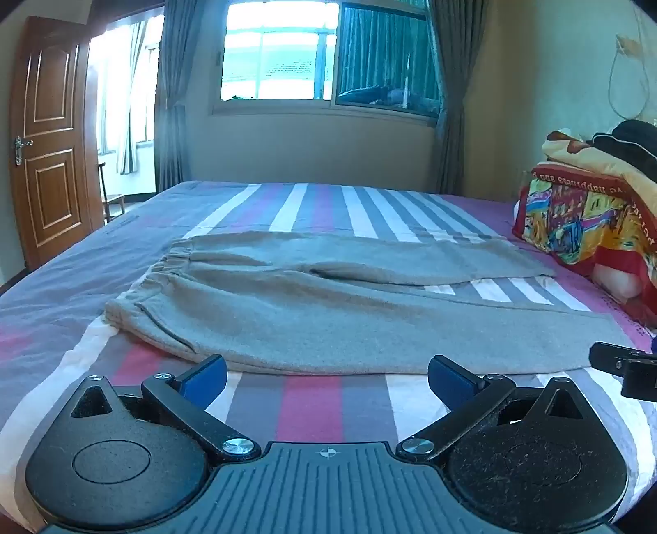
(1) So how far away from us is the spot at pixel x=499, y=259 in this picture?
Solution: about 0.66 m
(2) Tell me how far into the scene the spot at pixel x=541, y=340 sits, measured from the camera.
Solution: about 0.41 m
(3) 3 m — is the spot at pixel x=312, y=134 closer than that to the camera?
Solution: yes
(4) How distant is the spot at pixel x=312, y=134 from the spot at pixel x=274, y=51?
Solution: about 0.73 m
(5) Is the spot at pixel x=298, y=148 nearer than 0.77 m to the camera or not?
Solution: no
(6) Length of the straight line joining the spot at pixel x=298, y=148 and the spot at pixel x=541, y=340?
Solution: about 1.79 m
(7) For this image, determine the depth of the spot at pixel x=513, y=57.
Solution: about 1.35 m
